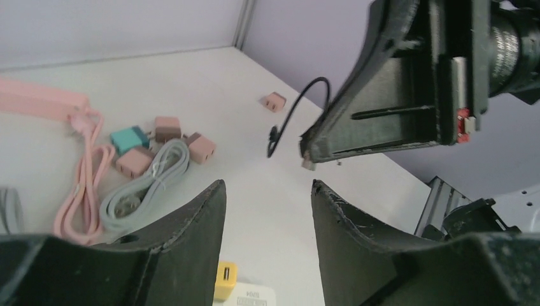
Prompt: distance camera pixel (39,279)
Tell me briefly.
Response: From the viewpoint of this photo, pixel (39,279) is 1.3 inches away.

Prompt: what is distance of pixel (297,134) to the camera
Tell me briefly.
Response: Looking through the camera, pixel (297,134) is about 24.9 inches away.

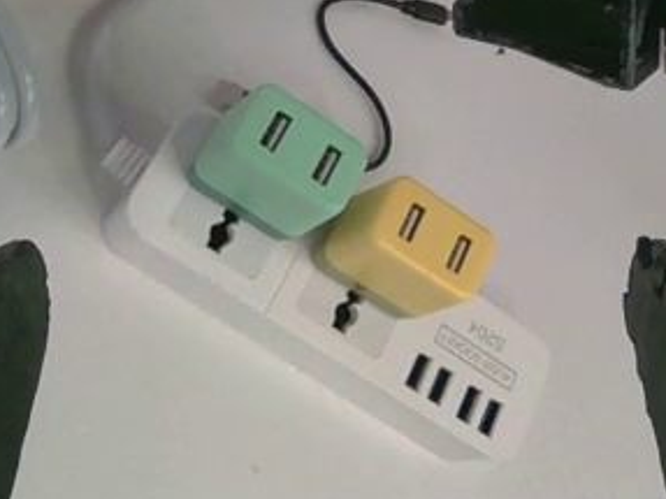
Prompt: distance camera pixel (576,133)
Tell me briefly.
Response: From the viewpoint of this photo, pixel (576,133) is 16.8 inches away.

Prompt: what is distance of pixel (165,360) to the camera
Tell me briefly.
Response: Looking through the camera, pixel (165,360) is about 13.2 inches away.

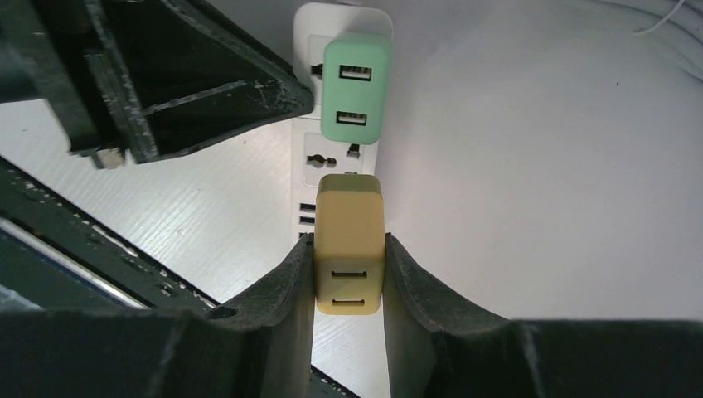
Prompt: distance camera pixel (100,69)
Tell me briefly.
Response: From the viewpoint of this photo, pixel (100,69) is 4.8 inches away.

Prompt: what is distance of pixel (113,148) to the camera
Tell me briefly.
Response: Looking through the camera, pixel (113,148) is about 5.3 inches away.

